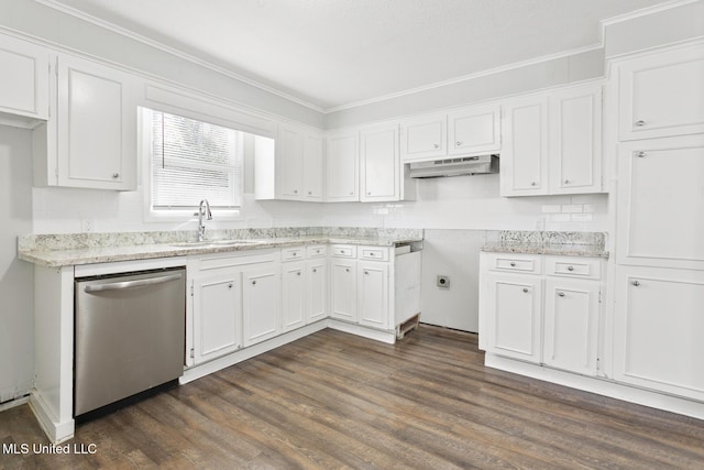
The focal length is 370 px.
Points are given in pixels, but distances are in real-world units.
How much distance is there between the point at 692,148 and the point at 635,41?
31.1 inches

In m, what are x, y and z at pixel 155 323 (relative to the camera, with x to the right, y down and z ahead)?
(-1.29, 0.58, 2.40)

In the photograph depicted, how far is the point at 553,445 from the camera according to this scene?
1956mm

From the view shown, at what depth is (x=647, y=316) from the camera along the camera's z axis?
2348 millimetres

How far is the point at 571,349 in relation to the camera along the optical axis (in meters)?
2.63

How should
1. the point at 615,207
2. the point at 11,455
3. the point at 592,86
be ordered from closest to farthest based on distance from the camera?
the point at 11,455 < the point at 615,207 < the point at 592,86

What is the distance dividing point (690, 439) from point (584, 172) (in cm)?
184

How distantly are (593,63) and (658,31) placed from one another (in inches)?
22.6

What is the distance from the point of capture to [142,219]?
296cm

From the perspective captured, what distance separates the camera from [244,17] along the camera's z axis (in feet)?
8.13

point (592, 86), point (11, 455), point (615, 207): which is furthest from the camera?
point (592, 86)

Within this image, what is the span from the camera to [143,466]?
5.83 ft

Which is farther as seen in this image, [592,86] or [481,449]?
[592,86]

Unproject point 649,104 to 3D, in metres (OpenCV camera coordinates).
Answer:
(1.89, -0.83, 2.32)

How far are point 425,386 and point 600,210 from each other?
2.06m

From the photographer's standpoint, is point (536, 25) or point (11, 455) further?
point (536, 25)

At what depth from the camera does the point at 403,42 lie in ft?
9.30

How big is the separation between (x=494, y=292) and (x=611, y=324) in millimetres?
784

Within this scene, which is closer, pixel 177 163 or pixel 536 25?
pixel 536 25

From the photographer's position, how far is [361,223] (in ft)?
14.9

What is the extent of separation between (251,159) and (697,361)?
3923mm

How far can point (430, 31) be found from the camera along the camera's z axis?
8.75 ft

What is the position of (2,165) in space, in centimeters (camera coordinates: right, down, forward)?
(-219, -43, 229)
